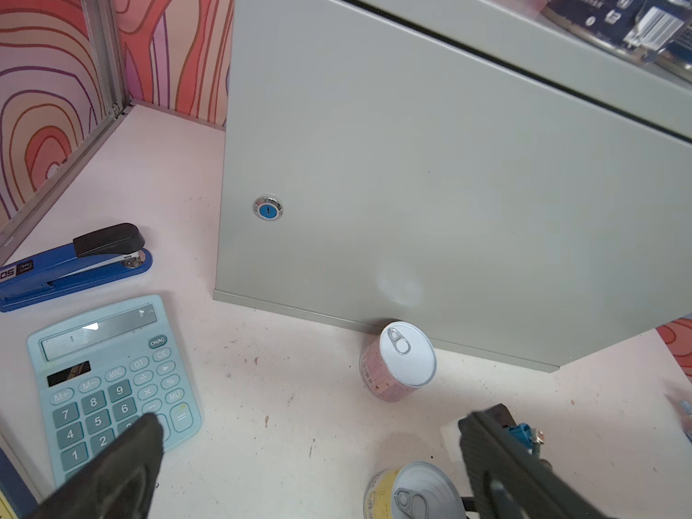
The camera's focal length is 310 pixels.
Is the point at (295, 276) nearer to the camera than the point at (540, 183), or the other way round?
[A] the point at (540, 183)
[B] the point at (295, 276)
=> A
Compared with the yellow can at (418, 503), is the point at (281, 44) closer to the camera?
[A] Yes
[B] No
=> A
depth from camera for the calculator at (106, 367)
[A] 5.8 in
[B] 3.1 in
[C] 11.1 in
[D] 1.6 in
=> C
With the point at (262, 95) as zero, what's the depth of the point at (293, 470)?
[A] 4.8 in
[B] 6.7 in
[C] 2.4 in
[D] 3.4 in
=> A
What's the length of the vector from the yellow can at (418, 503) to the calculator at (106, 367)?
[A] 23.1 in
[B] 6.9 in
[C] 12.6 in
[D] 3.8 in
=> C
